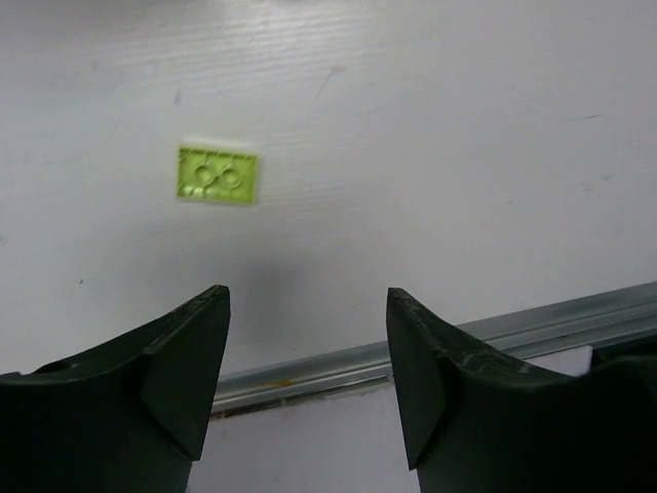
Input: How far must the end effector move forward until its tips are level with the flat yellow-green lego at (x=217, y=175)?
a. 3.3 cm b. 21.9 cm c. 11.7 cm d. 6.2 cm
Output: c
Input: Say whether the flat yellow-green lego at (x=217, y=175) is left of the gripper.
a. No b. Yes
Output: b
